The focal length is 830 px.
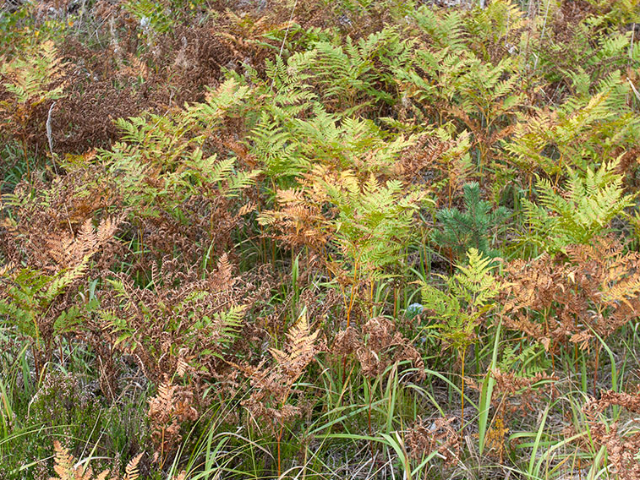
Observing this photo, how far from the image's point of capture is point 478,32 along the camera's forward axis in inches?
208

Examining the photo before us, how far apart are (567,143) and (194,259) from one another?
6.06 ft

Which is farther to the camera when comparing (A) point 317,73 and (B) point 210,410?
(A) point 317,73

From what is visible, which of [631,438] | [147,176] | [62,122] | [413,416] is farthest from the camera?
[62,122]

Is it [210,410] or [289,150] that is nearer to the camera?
[210,410]

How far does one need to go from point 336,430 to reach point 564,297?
94cm

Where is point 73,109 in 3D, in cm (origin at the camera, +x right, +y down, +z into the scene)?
(-133, -71, 444)

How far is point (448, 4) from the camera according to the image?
6.13m

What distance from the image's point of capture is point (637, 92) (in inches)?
184

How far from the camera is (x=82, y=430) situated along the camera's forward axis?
2.68 m

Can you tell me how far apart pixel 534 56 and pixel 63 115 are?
2809 mm

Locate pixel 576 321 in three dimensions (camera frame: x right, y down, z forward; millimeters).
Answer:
(1023, 326, 3375)

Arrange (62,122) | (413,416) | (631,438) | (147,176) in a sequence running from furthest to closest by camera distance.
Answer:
(62,122) > (147,176) > (413,416) > (631,438)

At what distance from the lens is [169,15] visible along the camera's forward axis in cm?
558

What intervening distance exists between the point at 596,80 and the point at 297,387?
320cm

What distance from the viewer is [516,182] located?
14.3ft

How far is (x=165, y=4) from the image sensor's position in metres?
5.59

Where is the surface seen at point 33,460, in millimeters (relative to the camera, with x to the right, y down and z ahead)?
(-886, 683, 2555)

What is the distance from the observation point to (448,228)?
3.57 meters

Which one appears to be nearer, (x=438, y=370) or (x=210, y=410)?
(x=210, y=410)

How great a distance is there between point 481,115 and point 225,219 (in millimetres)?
2033

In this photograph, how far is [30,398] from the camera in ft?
9.63

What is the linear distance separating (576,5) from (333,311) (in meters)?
3.95
